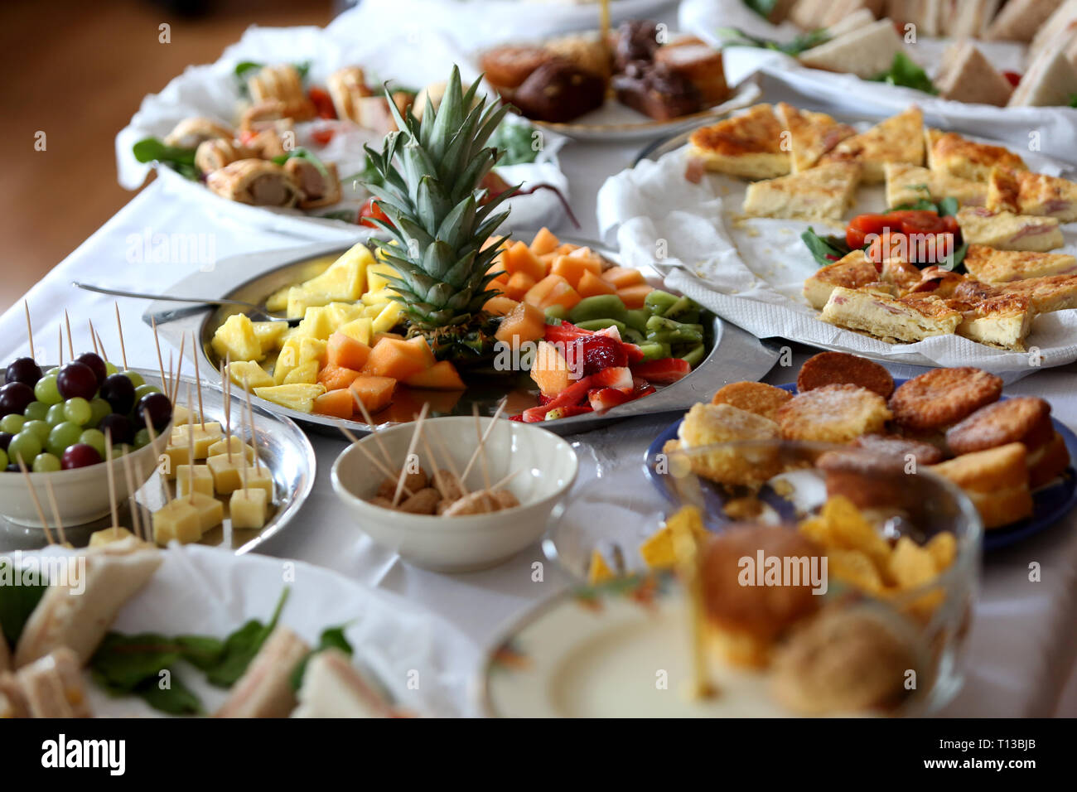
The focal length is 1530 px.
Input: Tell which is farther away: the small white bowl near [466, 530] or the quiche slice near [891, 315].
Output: quiche slice
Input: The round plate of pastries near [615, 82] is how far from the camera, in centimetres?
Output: 151.0
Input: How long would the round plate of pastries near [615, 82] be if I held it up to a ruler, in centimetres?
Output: 26.6
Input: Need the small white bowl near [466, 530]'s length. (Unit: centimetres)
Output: 12.7
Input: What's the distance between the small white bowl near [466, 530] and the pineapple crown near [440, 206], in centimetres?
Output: 26.9
